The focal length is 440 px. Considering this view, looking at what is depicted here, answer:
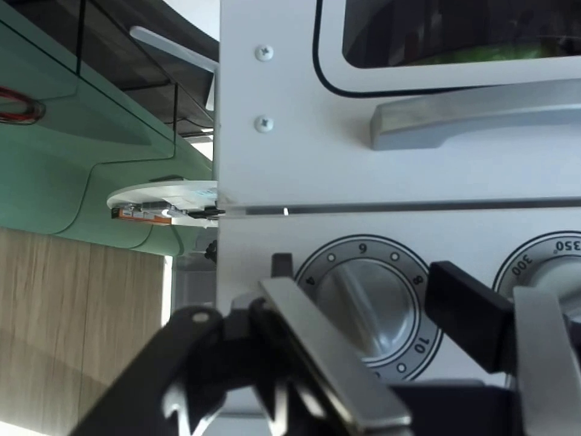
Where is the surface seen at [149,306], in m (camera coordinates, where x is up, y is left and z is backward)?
(-0.650, 1.032, -3.227)

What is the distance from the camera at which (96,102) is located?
1698 millimetres

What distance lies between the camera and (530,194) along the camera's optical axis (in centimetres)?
17.2

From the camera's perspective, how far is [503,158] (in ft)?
0.573

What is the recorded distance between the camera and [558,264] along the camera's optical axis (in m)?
0.162

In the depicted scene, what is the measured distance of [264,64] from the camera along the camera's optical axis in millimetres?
192

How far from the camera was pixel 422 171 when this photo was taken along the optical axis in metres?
0.177

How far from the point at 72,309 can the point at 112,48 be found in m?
1.446

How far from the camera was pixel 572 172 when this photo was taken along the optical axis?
171mm

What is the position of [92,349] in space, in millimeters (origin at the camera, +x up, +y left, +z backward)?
(-781, 1181, -2616)

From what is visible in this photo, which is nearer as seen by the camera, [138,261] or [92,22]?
[92,22]

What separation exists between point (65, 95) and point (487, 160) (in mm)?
1735

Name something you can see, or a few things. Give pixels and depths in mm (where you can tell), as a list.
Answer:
- end knob [368,306]: 164 mm
- oven window [419,30]
- dial [363,249]: 174 mm
- silver handle [503,107]: 150 mm

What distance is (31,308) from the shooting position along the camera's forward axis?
2.227 m

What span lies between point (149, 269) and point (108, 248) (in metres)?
0.472

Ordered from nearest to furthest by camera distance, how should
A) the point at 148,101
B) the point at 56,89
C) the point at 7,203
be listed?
the point at 56,89
the point at 7,203
the point at 148,101

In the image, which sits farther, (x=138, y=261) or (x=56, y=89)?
(x=138, y=261)

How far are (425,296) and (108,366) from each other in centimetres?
298.8
